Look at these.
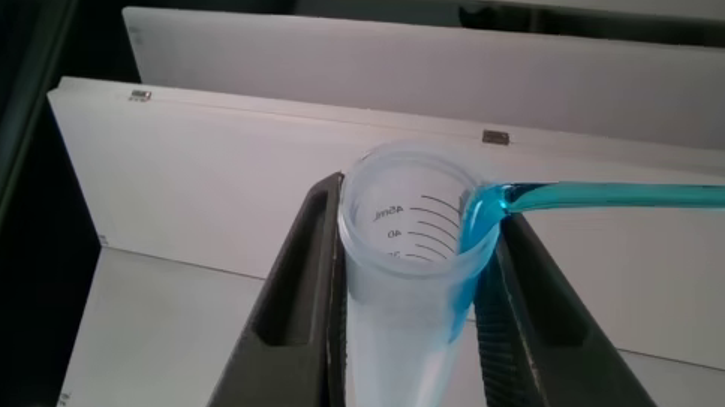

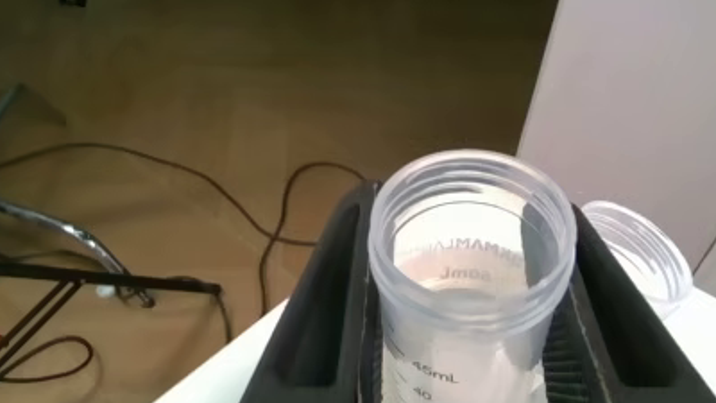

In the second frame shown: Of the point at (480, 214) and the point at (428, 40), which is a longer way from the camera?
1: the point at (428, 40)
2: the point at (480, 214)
1
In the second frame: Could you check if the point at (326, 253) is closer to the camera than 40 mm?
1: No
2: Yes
1
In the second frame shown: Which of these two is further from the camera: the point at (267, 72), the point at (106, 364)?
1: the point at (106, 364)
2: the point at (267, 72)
2
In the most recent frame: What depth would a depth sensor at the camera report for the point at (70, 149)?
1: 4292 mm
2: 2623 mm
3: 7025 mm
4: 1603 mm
4
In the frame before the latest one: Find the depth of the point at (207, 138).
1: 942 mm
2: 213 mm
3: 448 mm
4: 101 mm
1
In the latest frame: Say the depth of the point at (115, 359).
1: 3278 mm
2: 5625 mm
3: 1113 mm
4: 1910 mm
3
